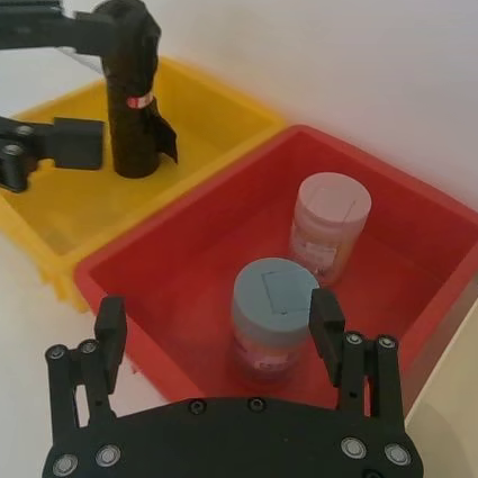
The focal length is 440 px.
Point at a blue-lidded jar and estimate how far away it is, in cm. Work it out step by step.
Pixel: (274, 315)
Opposite edges: (258, 370), (282, 257)
Apparent size = sqrt((282 - 258)^2 + (370 - 257)^2) = 116 px
True size ≈ 6.8 cm
Distance from the camera = focal length * true size / apparent size = 440 * 6.8 / 116 = 25.8 cm
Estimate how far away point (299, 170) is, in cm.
40.1
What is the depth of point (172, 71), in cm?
46.4
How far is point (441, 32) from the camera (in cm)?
29.3
